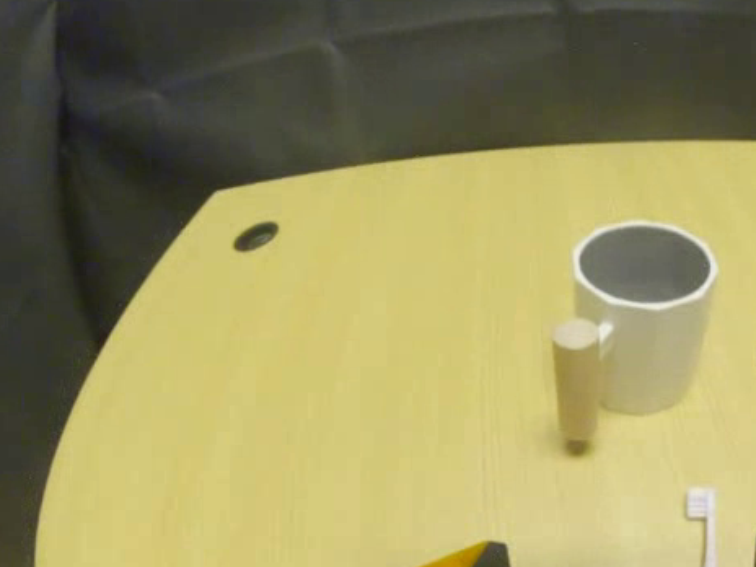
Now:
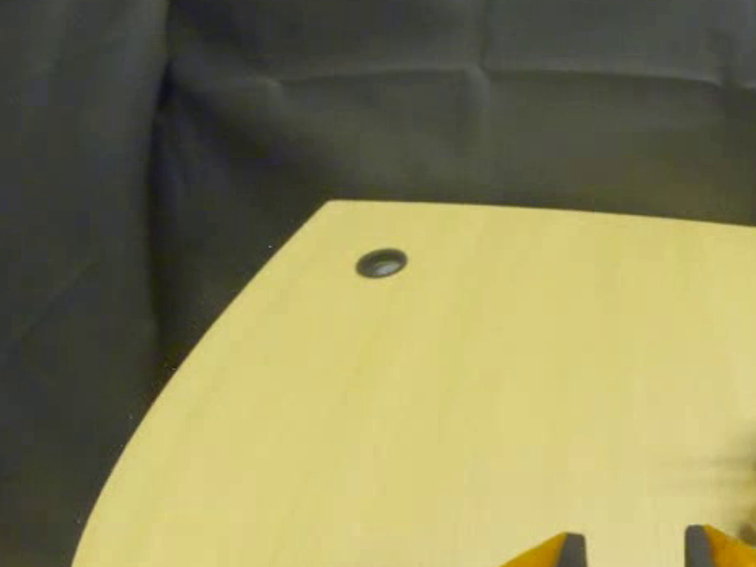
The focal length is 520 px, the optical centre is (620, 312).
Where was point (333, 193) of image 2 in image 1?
[220, 184]
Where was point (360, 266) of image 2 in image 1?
[238, 243]
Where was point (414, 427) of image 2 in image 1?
[278, 374]
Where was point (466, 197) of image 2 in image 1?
[339, 164]
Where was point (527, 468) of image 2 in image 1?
[368, 395]
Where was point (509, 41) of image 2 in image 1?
[351, 12]
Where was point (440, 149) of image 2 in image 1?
[307, 123]
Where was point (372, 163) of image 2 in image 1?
[251, 150]
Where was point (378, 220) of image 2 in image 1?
[254, 199]
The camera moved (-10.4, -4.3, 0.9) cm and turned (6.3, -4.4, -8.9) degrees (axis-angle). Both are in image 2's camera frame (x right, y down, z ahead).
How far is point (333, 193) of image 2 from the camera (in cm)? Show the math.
Same point in image 1: (220, 184)
Lens distortion: too large to triangulate
Depth ~ 69.3 cm
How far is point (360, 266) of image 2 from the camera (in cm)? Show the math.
Same point in image 1: (238, 243)
Lens distortion: too large to triangulate
Depth ~ 52.7 cm
